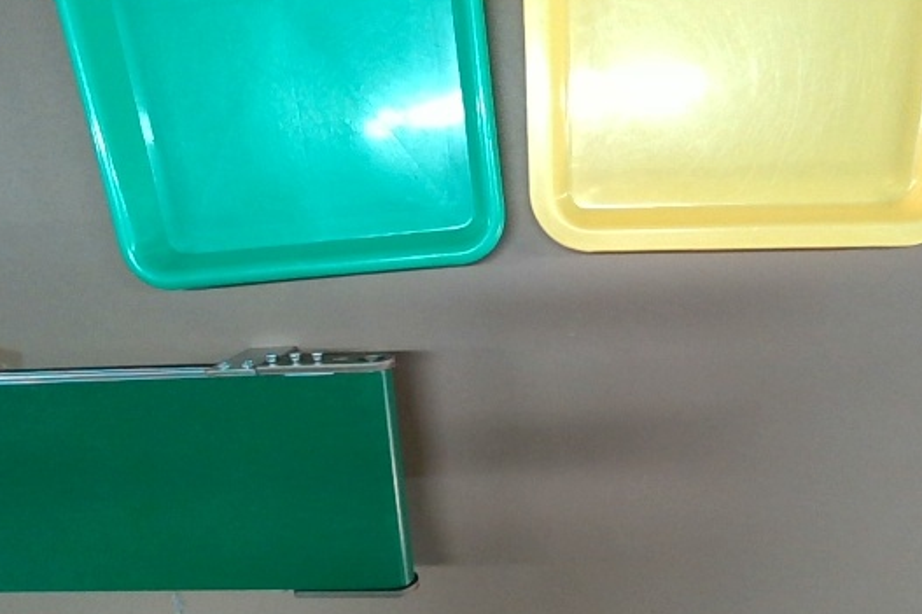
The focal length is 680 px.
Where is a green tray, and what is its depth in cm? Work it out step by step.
Pixel: (293, 126)
Opposite edges: (91, 133), (490, 99)
Size in the image = √((490 - 91)² + (133 - 99)²) = 400 px
Actual size ≈ 25.1 cm
Distance from the camera = focal length × actual size / size in the image = 680 × 25.1 / 400 = 42.7 cm
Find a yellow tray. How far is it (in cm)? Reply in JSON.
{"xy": [712, 109], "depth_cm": 41.5}
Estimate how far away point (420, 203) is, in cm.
44.2
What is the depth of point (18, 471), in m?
0.437
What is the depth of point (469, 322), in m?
0.464
